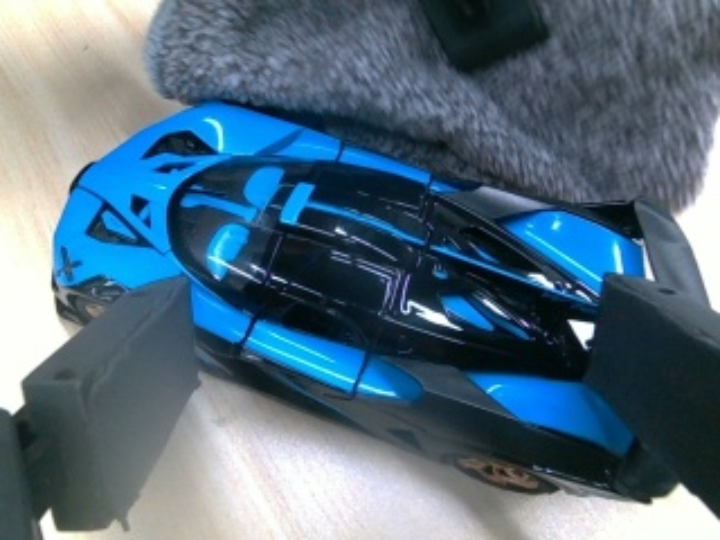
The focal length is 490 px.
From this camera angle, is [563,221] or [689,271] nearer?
[689,271]

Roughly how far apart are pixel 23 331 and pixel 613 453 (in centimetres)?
13.1

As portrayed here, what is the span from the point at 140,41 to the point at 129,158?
3.18 inches

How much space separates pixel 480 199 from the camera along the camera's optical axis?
11.7 centimetres

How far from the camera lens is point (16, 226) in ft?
0.440

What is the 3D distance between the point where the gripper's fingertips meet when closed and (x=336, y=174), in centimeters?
3.1

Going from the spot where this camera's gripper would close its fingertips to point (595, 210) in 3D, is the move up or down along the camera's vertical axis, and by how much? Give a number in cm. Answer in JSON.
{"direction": "up", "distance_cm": 2.0}

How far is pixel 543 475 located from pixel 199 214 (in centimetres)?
9.0

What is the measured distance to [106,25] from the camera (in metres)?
0.182

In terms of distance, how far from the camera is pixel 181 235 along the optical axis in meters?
0.110

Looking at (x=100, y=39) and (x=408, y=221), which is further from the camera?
(x=100, y=39)

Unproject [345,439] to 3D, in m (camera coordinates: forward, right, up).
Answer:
(0.114, -0.003, -0.040)

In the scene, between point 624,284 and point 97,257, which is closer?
point 624,284

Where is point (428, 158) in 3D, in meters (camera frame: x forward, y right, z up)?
(0.139, 0.019, 0.032)

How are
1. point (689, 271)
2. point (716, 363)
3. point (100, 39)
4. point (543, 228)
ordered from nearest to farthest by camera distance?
point (716, 363) → point (689, 271) → point (543, 228) → point (100, 39)

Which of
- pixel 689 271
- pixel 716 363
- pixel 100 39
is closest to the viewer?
pixel 716 363

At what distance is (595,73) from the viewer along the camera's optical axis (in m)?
0.123

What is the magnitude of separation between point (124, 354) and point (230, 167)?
6.9 cm

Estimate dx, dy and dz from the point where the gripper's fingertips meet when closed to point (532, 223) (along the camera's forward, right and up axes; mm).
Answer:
(2, 34, 17)

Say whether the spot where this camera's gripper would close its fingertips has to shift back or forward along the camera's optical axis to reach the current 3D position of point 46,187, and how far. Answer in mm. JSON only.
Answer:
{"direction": "forward", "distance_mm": 29}

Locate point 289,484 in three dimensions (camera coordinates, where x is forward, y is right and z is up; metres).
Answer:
(0.108, -0.016, -0.048)

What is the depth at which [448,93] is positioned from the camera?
0.130m

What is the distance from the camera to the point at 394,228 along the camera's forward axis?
10.2cm

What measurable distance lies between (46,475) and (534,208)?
0.350ft

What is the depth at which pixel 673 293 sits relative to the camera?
77 mm

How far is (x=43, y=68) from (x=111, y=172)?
80mm

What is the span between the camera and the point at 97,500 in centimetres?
6.1
